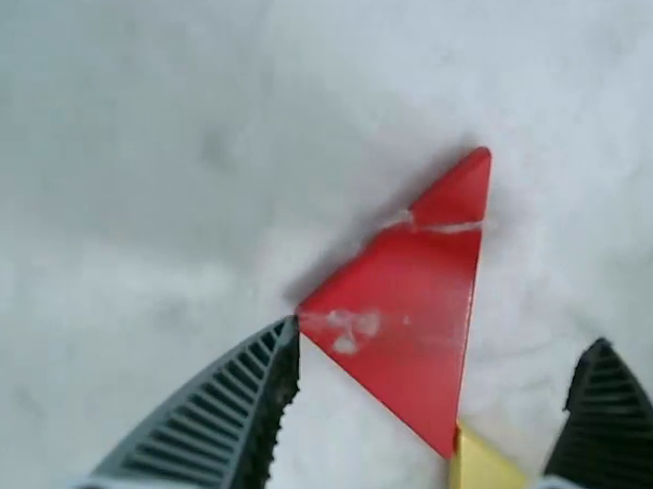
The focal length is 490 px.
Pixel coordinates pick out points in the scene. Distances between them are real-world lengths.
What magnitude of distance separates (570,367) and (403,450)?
0.196 feet

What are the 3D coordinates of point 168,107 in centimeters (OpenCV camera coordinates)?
(-4.0, -3.5, 12.6)

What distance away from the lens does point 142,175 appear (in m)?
0.129

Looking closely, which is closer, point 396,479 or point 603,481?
point 603,481

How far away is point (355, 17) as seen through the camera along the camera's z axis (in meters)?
0.125

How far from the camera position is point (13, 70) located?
120 mm

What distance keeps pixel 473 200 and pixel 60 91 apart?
0.111 metres

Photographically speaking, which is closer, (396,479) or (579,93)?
(579,93)

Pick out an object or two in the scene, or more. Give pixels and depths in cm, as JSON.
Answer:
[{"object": "red triangle", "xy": [407, 332], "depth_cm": 14.4}]

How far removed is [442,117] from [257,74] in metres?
0.051

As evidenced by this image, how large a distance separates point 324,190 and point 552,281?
2.97 inches

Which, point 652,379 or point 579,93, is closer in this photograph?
point 579,93

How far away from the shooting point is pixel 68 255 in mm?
132

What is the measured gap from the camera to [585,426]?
0.087 metres

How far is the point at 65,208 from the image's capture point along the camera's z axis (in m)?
0.129

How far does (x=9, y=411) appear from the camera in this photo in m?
0.141

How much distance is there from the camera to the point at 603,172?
14.2 cm

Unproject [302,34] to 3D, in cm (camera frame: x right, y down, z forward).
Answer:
(-0.6, -5.3, 12.5)
